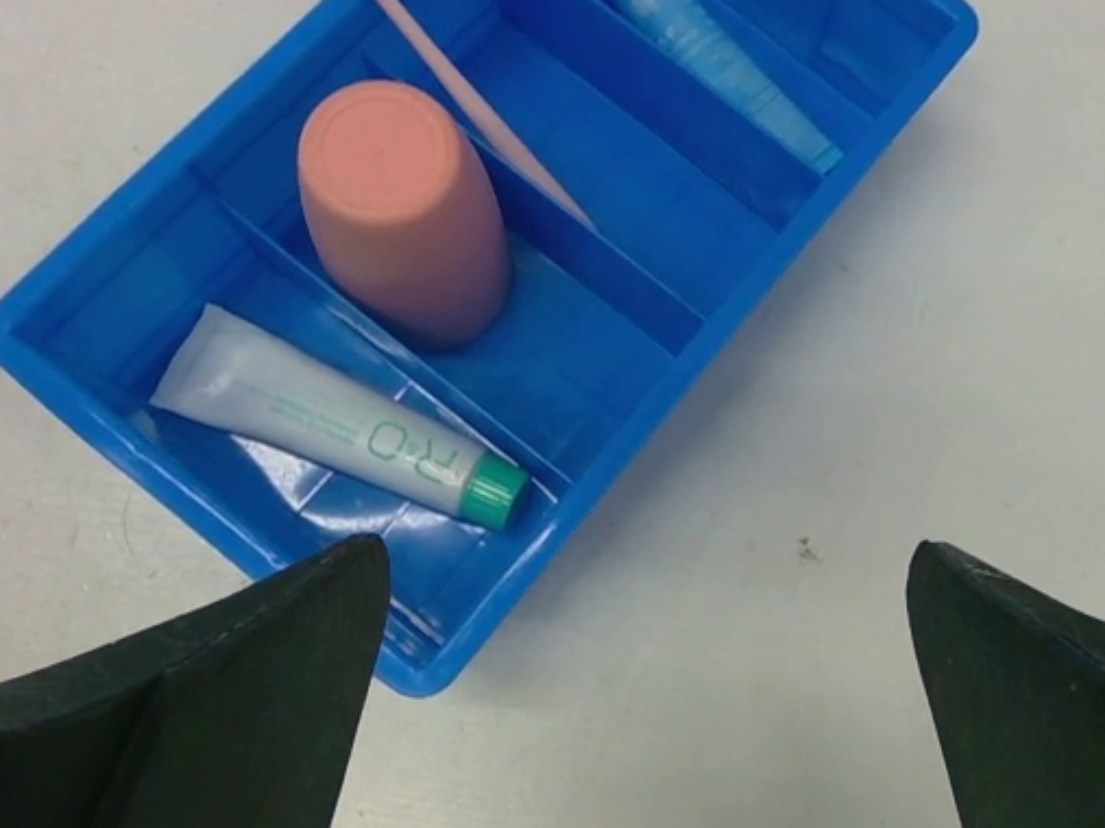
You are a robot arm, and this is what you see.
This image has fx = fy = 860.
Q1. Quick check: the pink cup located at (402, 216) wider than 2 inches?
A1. Yes.

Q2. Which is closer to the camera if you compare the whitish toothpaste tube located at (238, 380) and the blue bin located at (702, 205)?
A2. It's the whitish toothpaste tube.

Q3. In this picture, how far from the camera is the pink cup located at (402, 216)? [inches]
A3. The pink cup located at (402, 216) sits about 11.0 inches away.

